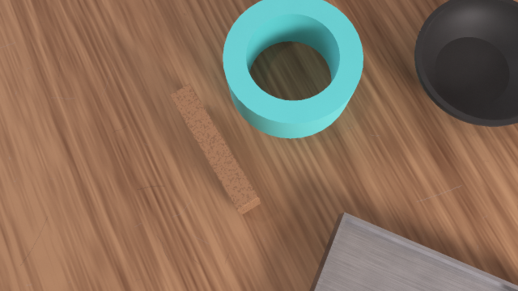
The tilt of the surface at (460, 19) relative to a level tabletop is 43°.
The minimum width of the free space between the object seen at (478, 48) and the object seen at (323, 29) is 1.8 inches.
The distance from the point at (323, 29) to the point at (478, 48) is 5.9 inches.
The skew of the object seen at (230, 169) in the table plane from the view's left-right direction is 59°.
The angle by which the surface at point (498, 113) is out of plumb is 47°.
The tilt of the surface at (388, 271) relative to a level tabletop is 0°.
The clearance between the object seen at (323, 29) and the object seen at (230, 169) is 1.0 inches.
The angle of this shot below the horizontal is 77°.
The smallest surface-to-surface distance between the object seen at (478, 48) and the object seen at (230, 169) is 6.5 inches.
